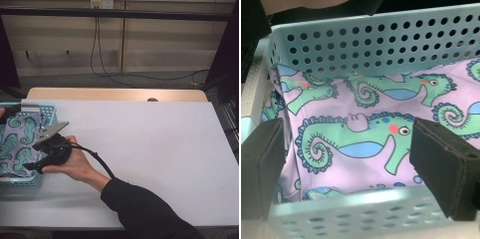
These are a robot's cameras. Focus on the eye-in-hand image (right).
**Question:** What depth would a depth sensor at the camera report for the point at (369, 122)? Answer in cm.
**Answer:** 20.9 centimeters

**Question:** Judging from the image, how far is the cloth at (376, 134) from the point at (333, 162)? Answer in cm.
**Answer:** 4.8 centimeters

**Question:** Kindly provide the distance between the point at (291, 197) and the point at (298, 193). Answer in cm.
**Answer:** 0.6 centimeters

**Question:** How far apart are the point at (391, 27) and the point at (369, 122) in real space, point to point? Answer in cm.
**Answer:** 12.6 centimeters

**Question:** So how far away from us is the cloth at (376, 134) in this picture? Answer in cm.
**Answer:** 20.0 centimeters

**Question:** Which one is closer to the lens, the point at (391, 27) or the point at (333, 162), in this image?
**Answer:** The point at (333, 162)

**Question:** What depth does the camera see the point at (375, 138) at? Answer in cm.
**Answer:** 19.7 centimeters

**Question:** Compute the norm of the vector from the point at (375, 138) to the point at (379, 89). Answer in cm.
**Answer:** 6.4 centimeters

